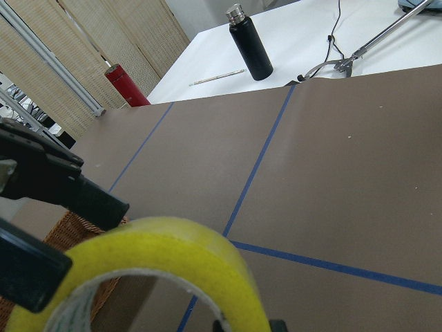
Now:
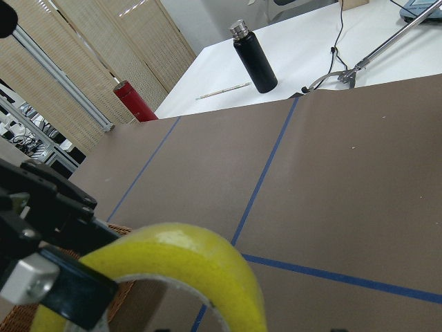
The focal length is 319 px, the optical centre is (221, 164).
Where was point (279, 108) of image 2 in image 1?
[274, 95]
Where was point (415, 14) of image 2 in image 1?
[413, 4]
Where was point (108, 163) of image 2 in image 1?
[99, 148]
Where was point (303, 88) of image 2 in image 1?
[299, 77]
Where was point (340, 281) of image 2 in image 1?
[334, 270]
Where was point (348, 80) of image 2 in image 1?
[344, 69]
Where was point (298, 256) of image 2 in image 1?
[292, 244]
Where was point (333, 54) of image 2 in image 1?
[330, 43]
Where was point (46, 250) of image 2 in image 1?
moved
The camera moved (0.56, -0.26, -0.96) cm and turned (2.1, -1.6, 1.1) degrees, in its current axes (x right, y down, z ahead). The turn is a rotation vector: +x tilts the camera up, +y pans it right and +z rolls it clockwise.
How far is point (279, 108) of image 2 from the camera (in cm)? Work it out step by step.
In image 1: (274, 95)
Lens distortion: small
With the camera's turn undone = (274, 95) rotated by (-2.1, 1.6, -1.1) degrees = (282, 106)
Disparity in x = 282 - 279 = 3 px, too small to triangulate
Depth: about 74.9 cm
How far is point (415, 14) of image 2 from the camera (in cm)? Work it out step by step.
In image 1: (413, 4)
Lens distortion: small
With the camera's turn undone = (413, 4) rotated by (-2.1, 1.6, -1.1) degrees = (419, 12)
Disparity in x = 419 - 415 = 4 px, too small to triangulate
Depth: about 85.2 cm
